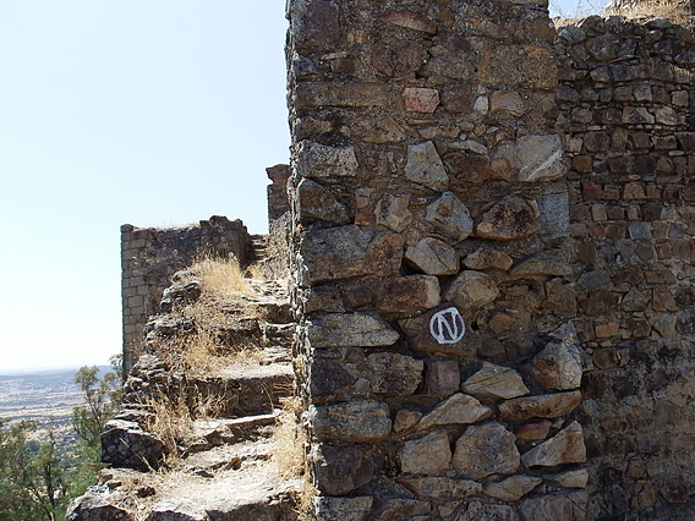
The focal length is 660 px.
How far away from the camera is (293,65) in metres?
3.15

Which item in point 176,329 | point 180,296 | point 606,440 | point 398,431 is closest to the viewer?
point 398,431

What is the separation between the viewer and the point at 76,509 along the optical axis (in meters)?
3.31

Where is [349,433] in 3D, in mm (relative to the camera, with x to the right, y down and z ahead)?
(8, 745, 2825)

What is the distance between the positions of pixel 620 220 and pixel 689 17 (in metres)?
1.72

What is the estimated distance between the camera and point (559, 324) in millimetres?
3169

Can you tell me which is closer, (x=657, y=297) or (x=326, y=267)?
(x=326, y=267)

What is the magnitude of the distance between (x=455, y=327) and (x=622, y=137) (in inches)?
101

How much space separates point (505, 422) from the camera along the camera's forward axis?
299 cm

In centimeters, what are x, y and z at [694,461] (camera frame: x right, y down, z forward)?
(242, 140, 455)

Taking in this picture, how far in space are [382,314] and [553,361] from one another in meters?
0.83

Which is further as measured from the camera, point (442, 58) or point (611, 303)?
point (611, 303)

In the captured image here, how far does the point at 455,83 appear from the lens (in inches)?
125

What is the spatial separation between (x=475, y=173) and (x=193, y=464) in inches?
98.1

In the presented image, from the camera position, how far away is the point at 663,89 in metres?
4.82

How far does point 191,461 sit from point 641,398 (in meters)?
3.06

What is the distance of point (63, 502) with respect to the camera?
1766 cm

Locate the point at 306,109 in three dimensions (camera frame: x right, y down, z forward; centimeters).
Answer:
(-19, -69, 305)

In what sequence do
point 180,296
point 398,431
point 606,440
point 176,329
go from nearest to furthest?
point 398,431 → point 606,440 → point 176,329 → point 180,296

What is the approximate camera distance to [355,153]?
3.03 metres

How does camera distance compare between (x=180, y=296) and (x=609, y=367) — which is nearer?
(x=609, y=367)

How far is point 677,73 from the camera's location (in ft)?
16.0

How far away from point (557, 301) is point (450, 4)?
1.53 meters
